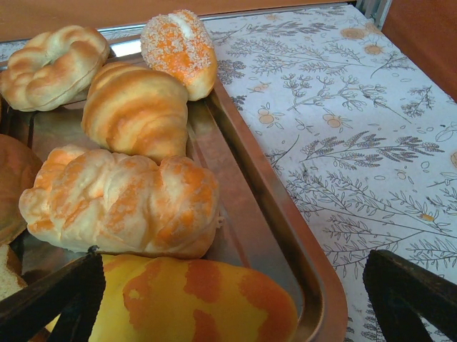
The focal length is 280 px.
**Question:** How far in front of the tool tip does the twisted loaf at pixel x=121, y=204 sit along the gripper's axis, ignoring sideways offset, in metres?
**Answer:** 0.047 m.

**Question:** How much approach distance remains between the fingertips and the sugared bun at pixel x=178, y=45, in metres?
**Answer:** 0.177 m.

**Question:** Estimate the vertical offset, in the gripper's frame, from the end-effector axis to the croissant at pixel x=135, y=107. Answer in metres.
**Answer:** Up 0.026 m.

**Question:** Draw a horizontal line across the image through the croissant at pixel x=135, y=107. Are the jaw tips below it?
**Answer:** Yes.

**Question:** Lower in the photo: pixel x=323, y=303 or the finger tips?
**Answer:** Pixel x=323, y=303.

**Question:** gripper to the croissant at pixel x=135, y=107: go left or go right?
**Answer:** Left.

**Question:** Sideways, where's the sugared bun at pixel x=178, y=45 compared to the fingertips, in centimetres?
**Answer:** Left 4.5 cm.

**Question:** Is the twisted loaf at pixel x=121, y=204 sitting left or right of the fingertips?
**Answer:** Left.

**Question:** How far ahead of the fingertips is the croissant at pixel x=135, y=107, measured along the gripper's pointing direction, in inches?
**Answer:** 4.7 in.

